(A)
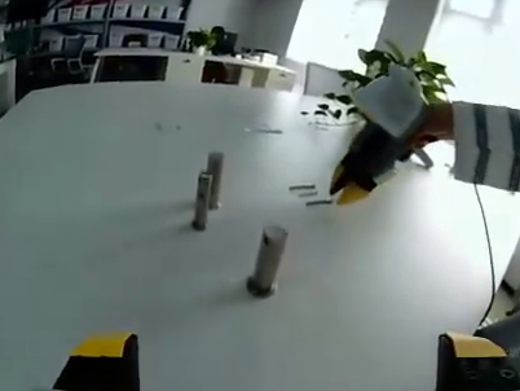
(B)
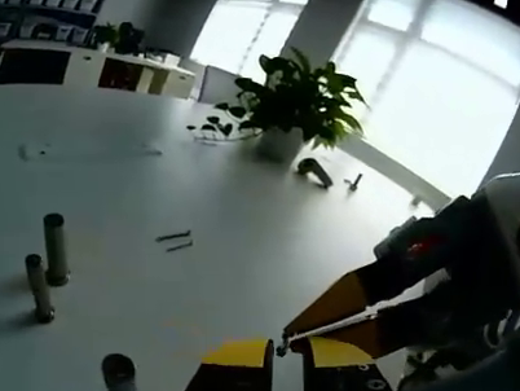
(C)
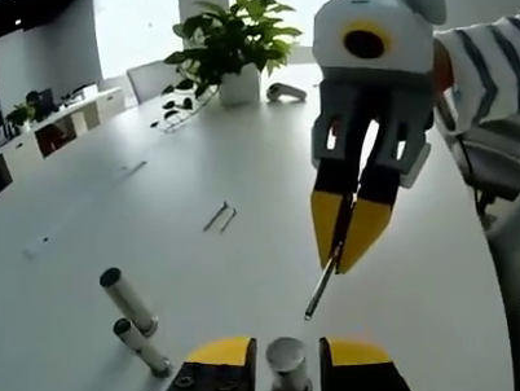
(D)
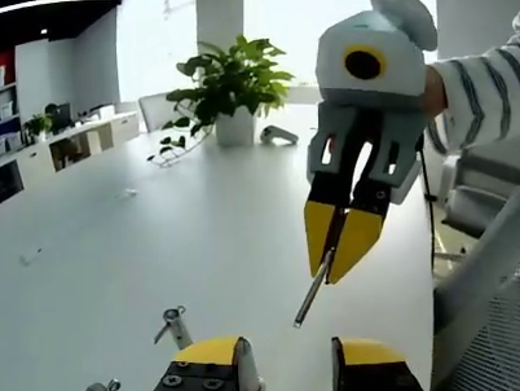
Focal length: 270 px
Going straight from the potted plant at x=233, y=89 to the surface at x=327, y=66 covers sixty-seven centimetres.
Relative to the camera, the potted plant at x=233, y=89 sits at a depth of seventy-eight centimetres.
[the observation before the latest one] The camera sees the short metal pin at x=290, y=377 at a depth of eleven centimetres.
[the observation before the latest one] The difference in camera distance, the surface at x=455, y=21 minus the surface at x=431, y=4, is one hundred thirty centimetres.
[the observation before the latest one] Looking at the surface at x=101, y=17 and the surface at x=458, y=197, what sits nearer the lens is the surface at x=458, y=197.
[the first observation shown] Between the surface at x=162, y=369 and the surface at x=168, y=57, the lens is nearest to the surface at x=162, y=369.
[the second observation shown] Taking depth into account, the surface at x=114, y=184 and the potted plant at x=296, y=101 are fifty-eight centimetres apart.
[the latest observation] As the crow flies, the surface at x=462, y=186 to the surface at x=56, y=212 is one hundred seventy-two centimetres.
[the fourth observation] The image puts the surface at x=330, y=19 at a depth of two hundred one centimetres.
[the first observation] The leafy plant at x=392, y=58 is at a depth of seventy-four centimetres.
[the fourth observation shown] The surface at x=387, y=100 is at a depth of sixteen centimetres.
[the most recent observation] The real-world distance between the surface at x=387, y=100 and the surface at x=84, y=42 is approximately five hundred sixty-five centimetres.
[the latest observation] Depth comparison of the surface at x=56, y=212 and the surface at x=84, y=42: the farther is the surface at x=84, y=42.
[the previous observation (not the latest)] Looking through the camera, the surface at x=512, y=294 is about eighteen centimetres away.
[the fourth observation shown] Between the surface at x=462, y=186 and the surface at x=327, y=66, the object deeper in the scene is the surface at x=462, y=186.
